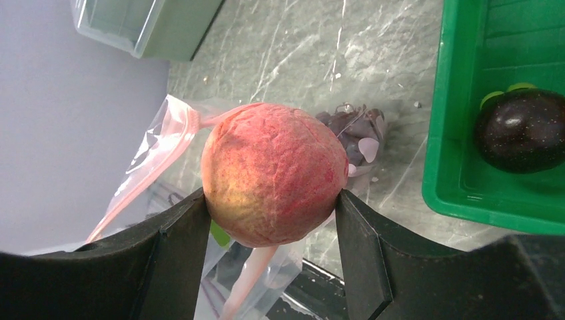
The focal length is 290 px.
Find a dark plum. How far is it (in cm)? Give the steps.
Pixel: (522, 130)
Opposite edges: (519, 88), (519, 173)
Size in the image = 173 − 88 = 85 px
True size ≈ 6.2 cm
Depth = focal length × true size ÷ size in the image = 290 × 6.2 ÷ 85 = 21.2 cm
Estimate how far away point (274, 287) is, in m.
0.425
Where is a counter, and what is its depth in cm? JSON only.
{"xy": [300, 54], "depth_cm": 42.3}
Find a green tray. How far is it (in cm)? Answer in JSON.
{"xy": [460, 167], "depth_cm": 26.9}
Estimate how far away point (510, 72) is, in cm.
25.2
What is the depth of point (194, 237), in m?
0.113
